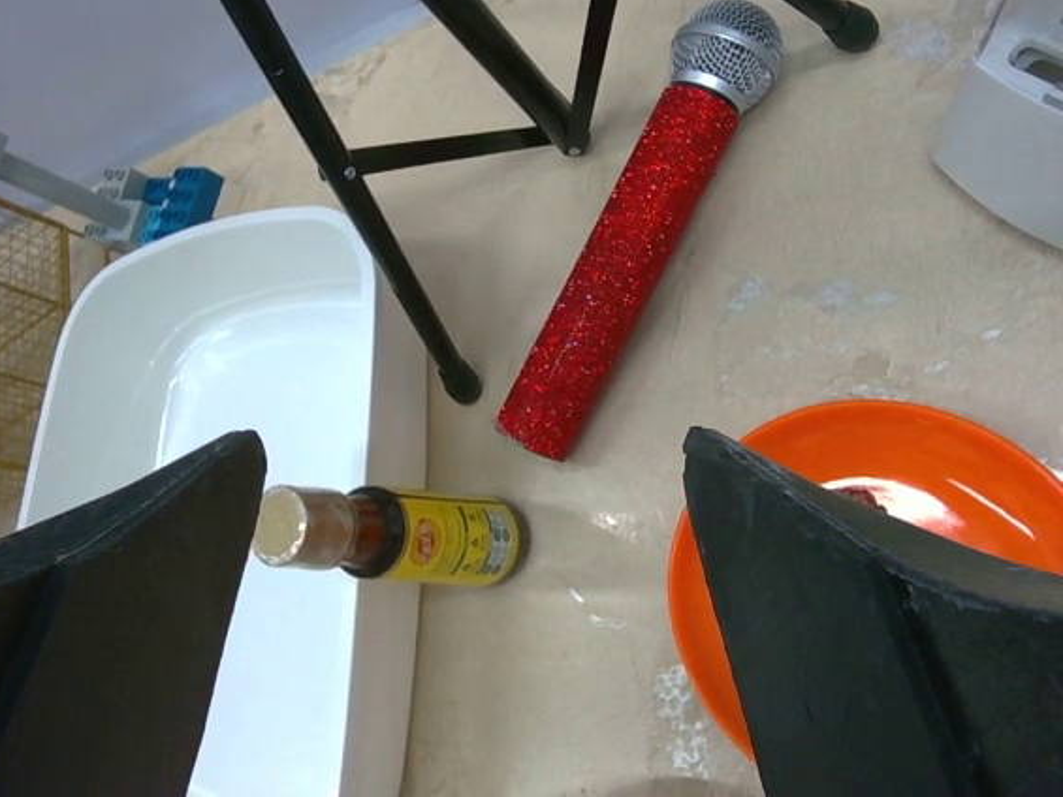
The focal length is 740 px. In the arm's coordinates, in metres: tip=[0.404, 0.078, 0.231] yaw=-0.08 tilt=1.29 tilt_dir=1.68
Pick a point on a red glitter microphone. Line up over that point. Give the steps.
Red glitter microphone: at (727, 53)
Where the gripper would land: (736, 545)
Offset right in the picture ~ 0.035 m
Offset up in the picture ~ 0.205 m
Picture right, in the arm's axes = (cos(yaw), sin(yaw)) = (cos(-0.08), sin(-0.08)) = (0.997, -0.080)
Picture up, in the arm's axes = (-sin(yaw), cos(yaw)) = (0.080, 0.997)
Move = offset right * picture right + offset up * picture up = 0.035 * (0.997, -0.080) + 0.205 * (0.080, 0.997) = (0.051, 0.202) m
Goal = tip + move = (0.404, 0.078) + (0.051, 0.202) = (0.455, 0.280) m
Distance to move = sqrt(0.051**2 + 0.202**2) = 0.208 m
Lined up before the move (within 0.02 m)? 0.208 >= 0.02, so no
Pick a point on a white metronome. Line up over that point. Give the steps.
White metronome: at (998, 149)
Where the gripper would land: (736, 545)
Offset right in the picture ~ 0.120 m
Offset up in the picture ~ 0.129 m
Picture right, in the arm's axes = (cos(yaw), sin(yaw)) = (cos(-0.08), sin(-0.08)) = (0.997, -0.080)
Picture up, in the arm's axes = (-sin(yaw), cos(yaw)) = (0.080, 0.997)
Move = offset right * picture right + offset up * picture up = 0.120 * (0.997, -0.080) + 0.129 * (0.080, 0.997) = (0.130, 0.119) m
Goal = tip + move = (0.404, 0.078) + (0.130, 0.119) = (0.534, 0.197) m
Distance to move = sqrt(0.130**2 + 0.119**2) = 0.176 m
Lined up before the move (within 0.02 m)? 0.176 >= 0.02, so no
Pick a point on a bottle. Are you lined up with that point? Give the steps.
Bottle: at (375, 532)
Where the gripper would land: (736, 545)
Offset right in the picture ~ -0.102 m
Offset up in the picture ~ -0.001 m
Picture right, in the arm's axes = (cos(yaw), sin(yaw)) = (cos(-0.08), sin(-0.08)) = (0.997, -0.080)
Picture up, in the arm's axes = (-sin(yaw), cos(yaw)) = (0.080, 0.997)
Move = offset right * picture right + offset up * picture up = -0.102 * (0.997, -0.080) + (-0.001) * (0.080, 0.997) = (-0.102, 0.007) m
Goal = tip + move = (0.404, 0.078) + (-0.102, 0.007) = (0.302, 0.085) m
Distance to move = sqrt((-0.102)**2 + 0.007**2) = 0.102 m
Lined up (within 0.02 m)? 0.102 >= 0.02, so no
